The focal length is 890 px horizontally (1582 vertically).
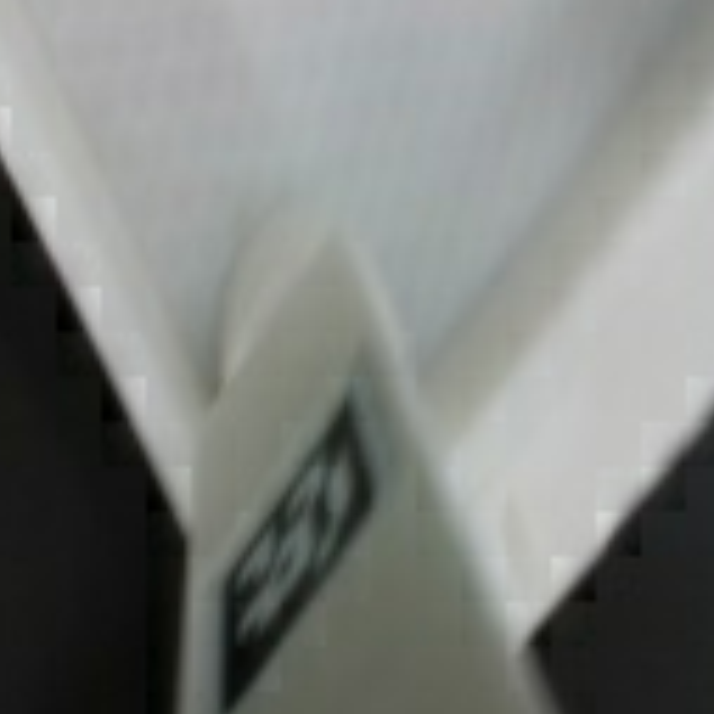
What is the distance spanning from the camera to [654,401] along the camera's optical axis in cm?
17.0

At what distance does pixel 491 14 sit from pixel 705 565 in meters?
0.092

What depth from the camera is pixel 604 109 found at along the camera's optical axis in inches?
7.37

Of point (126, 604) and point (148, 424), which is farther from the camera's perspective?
point (126, 604)

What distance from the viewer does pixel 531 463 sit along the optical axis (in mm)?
168

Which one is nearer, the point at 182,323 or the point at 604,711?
the point at 182,323

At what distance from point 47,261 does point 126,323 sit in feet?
0.098

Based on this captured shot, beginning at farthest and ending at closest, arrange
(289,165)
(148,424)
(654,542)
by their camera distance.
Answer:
(654,542) > (289,165) > (148,424)

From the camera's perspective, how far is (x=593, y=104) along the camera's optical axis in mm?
187

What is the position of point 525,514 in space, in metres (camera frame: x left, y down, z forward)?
(-0.032, 0.017, 0.170)

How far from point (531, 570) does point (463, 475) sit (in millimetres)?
18

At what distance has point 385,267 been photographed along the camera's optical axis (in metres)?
0.185

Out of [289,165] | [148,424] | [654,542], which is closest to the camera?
[148,424]

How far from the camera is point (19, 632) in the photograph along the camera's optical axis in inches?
7.25

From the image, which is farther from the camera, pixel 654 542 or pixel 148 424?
pixel 654 542

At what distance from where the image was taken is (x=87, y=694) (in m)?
0.189

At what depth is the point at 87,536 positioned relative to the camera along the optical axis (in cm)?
18.3

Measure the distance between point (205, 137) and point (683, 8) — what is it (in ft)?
0.322

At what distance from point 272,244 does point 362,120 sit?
0.077ft

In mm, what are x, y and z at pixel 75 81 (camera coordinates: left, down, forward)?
(53, -29, 168)

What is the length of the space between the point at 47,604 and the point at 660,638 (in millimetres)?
141

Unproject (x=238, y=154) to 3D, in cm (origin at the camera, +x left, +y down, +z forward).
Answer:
(2.3, -2.2, 17.5)

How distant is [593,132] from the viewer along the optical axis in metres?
0.187
